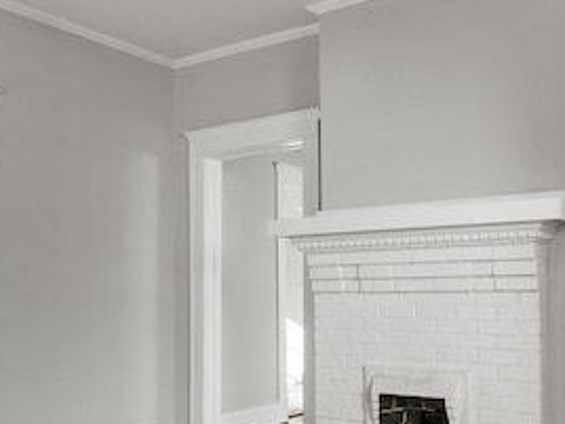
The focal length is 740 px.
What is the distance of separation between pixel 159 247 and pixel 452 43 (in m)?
2.41

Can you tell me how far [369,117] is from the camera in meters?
3.94

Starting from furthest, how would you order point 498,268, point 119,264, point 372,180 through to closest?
point 119,264 > point 372,180 > point 498,268

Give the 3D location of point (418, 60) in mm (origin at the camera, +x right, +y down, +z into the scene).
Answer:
(694, -759, 3802)

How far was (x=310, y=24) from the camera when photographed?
4.52 metres

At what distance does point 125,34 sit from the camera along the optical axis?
4.75 m

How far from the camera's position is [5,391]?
13.3 ft

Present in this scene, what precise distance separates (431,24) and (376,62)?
34cm

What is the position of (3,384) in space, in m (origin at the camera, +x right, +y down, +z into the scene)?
(-1.53, 0.95, 4.04)

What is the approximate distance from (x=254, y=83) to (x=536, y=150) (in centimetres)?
209

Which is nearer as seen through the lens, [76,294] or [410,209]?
[410,209]

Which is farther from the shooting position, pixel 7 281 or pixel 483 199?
pixel 7 281

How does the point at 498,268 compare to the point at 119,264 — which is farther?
the point at 119,264

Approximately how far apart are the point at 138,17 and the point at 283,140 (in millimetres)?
1094

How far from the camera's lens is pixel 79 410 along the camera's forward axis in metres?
4.41

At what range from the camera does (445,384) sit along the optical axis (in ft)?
10.9

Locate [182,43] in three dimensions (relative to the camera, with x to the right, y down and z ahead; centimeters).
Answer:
(-63, -106, 488)

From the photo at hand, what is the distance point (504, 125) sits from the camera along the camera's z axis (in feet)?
11.4

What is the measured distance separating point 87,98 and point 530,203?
9.35 ft

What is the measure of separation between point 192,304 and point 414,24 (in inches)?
92.3

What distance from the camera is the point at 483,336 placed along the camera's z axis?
10.8 ft

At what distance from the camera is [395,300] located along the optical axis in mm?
3577

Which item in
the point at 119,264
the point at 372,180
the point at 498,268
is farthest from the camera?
the point at 119,264
